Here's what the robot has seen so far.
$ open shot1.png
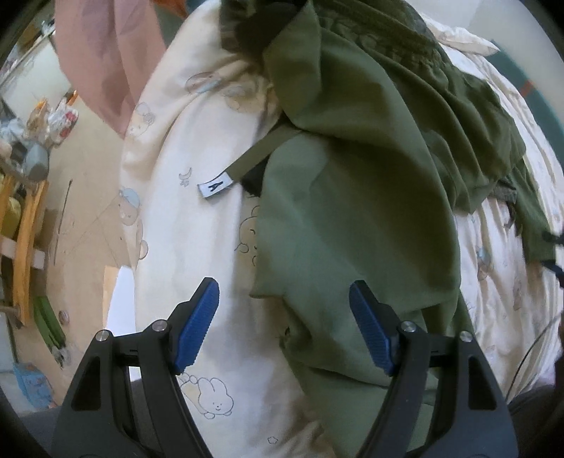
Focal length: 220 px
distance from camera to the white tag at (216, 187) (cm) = 18
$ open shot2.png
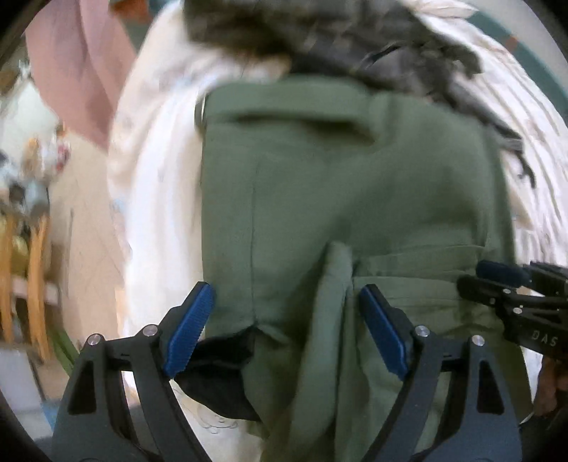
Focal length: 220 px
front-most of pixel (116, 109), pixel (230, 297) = pixel (230, 297)
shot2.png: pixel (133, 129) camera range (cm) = 21
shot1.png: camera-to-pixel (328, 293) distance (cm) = 14
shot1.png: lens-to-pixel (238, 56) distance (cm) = 23
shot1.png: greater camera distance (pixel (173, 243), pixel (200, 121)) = pixel (200, 121)
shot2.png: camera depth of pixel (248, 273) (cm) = 12
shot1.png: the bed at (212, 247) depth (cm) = 17
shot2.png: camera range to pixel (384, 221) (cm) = 13
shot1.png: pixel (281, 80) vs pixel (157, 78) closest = pixel (281, 80)
